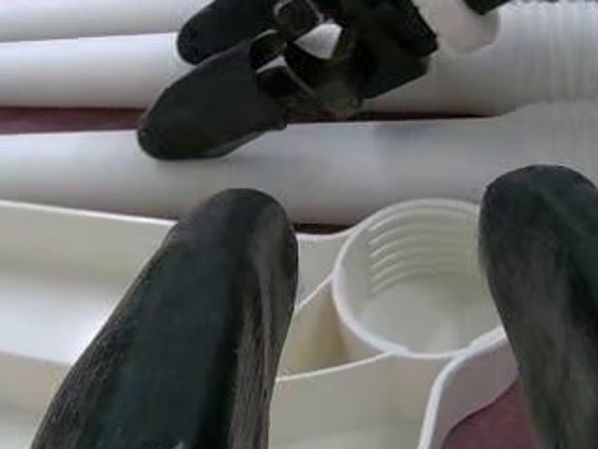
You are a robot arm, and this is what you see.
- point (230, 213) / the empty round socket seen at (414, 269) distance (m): 0.158
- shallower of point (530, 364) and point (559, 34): point (530, 364)
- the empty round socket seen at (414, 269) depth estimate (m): 0.236
